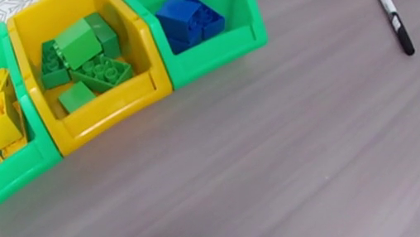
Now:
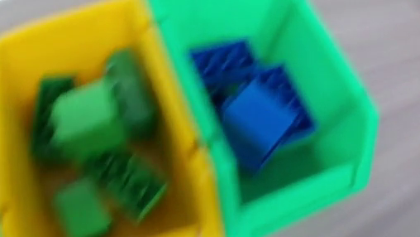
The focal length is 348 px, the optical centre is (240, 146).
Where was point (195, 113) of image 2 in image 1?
[133, 7]
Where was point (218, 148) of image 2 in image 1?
[148, 16]
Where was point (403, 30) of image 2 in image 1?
out of view
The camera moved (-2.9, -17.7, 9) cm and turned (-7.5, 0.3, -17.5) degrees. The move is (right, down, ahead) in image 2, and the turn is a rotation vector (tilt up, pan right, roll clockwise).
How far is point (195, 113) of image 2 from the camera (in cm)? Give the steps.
Same point in image 1: (133, 7)
Lens distortion: too large to triangulate
Estimated depth ≈ 18.8 cm
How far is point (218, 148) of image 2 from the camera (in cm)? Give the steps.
Same point in image 1: (148, 16)
Lens distortion: too large to triangulate
Estimated depth ≈ 18.4 cm
